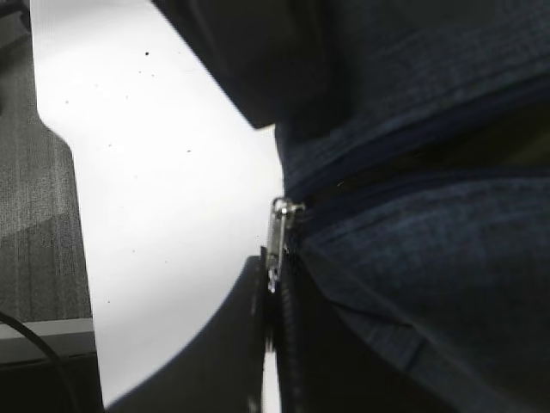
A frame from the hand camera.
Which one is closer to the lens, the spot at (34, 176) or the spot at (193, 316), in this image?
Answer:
The spot at (193, 316) is closer to the camera.
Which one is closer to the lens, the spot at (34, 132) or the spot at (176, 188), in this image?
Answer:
The spot at (176, 188) is closer to the camera.
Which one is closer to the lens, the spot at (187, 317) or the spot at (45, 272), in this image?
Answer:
The spot at (187, 317) is closer to the camera.
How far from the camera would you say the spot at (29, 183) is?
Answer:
About 1.40 m from the camera.
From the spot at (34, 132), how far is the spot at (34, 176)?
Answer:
I'd say 0.20 m.
